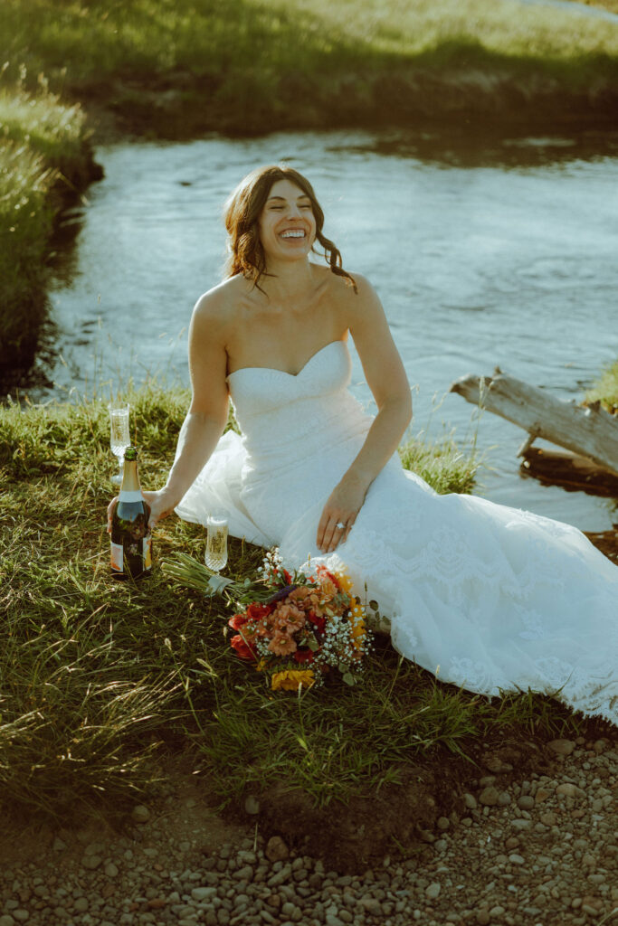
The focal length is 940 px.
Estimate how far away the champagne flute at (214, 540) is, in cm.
392.0
